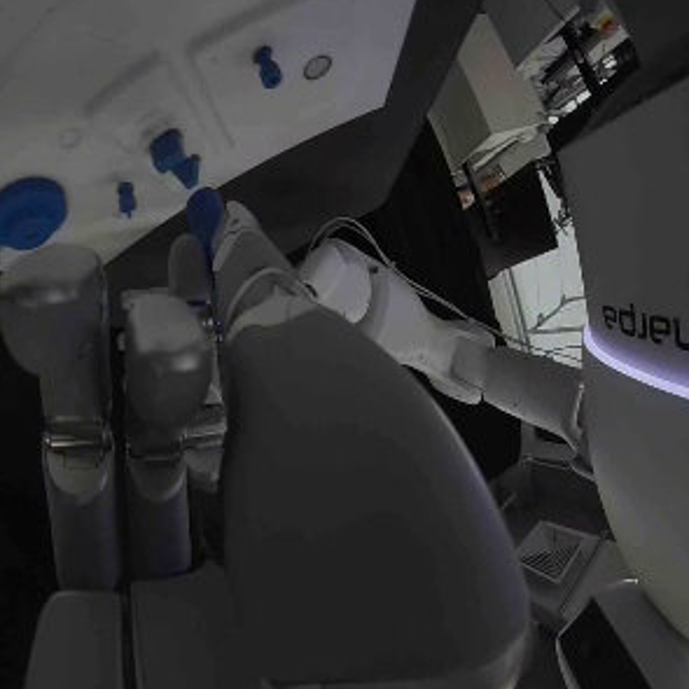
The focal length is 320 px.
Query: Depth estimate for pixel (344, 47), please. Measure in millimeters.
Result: approx. 196 mm
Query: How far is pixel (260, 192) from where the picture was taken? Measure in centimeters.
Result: approx. 36.3 cm
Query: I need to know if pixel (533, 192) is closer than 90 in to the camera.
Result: yes
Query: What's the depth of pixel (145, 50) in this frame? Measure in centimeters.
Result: approx. 11.8 cm
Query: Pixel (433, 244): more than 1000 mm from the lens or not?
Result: yes
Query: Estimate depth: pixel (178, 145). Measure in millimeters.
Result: approx. 182 mm
